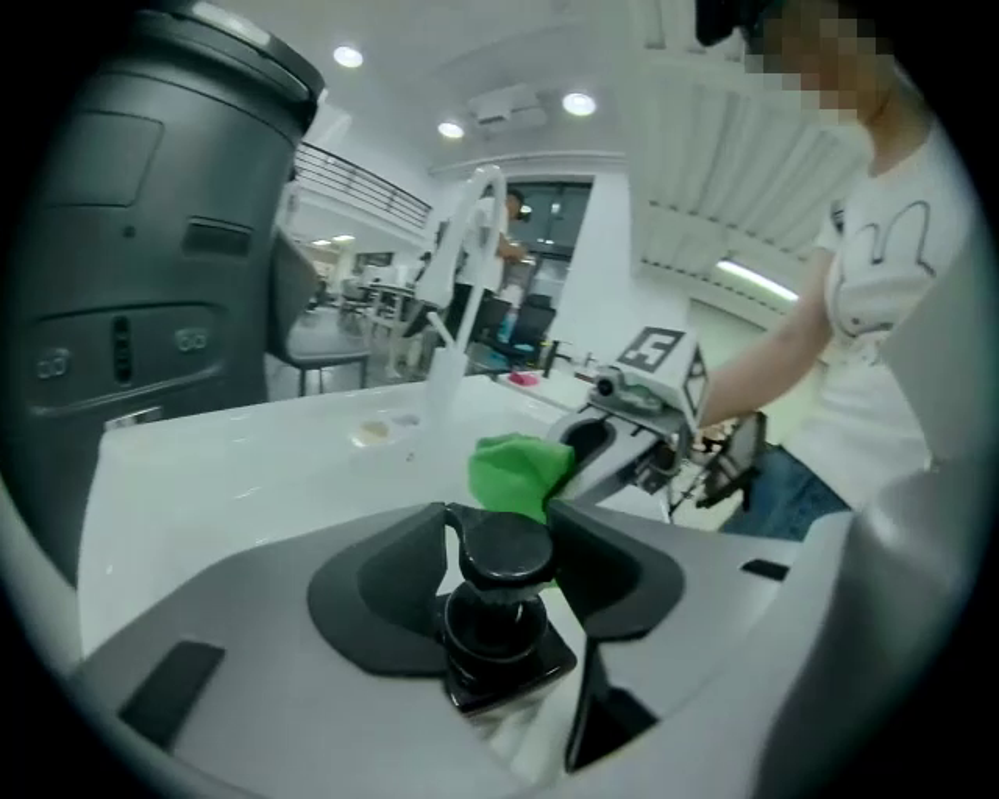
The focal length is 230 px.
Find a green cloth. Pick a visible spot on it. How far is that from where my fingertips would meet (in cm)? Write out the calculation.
Where the fingertips would meet: pixel (511, 499), depth ≈ 11.0 cm
Green cloth: pixel (515, 470), depth ≈ 16.9 cm
Ahead = object depth − fingertip depth = 16.9 − 11.0 = 5.9 cm
Right of the fingertips ≈ 0.7 cm
Down from the fingertips ≈ 0.6 cm
Straight-line distance = √(ahead² + right² + down²) = √(5.9² + 0.7² + 0.6²) = 6.0 cm
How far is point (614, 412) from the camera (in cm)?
20.4
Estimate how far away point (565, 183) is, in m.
4.15
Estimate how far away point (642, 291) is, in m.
3.54
